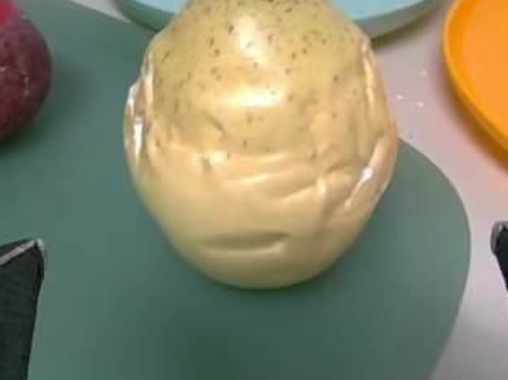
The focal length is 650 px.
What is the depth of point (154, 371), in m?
0.168
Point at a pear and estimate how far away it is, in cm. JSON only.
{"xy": [258, 128], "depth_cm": 14.0}
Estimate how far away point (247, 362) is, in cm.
16.9
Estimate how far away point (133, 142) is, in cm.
16.8
